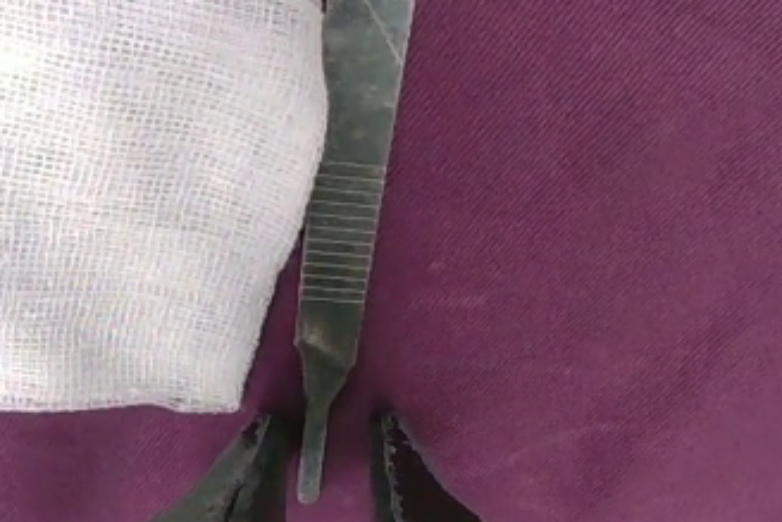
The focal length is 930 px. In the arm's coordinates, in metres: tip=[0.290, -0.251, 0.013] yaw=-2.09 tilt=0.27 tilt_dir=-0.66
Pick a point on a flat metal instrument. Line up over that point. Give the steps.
Flat metal instrument: at (377, 1)
Spot straight below the gripper: (329, 423)
Gap right in the image ~ 0.006 m
Gap up in the image ~ 0.069 m
Image right, in the arm's axes = (cos(yaw), sin(yaw)) = (cos(-2.09), sin(-2.09)) = (-0.496, -0.868)
Image up, in the arm's axes = (-sin(yaw), cos(yaw)) = (0.868, -0.496)
Move = gap right * image right + gap up * image up = 0.006 * (-0.496, -0.868) + 0.069 * (0.868, -0.496) = (0.057, -0.039) m
New position = tip + move = (0.290, -0.251) + (0.057, -0.039) = (0.347, -0.290) m
Length of the move = sqrt(0.057**2 + (-0.039)**2) = 0.069 m
Already lined up (within 0.02 m)? 0.069 >= 0.02, so no
